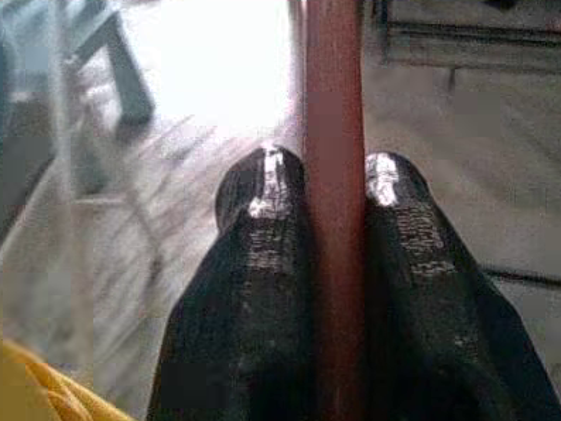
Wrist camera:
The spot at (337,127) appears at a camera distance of 8.3 centimetres.
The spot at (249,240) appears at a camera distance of 6.7 centimetres.
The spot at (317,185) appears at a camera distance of 8.0 centimetres.
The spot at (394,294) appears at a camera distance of 6.4 centimetres.
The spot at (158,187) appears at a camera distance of 113.7 centimetres.
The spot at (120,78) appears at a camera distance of 121.3 centimetres.
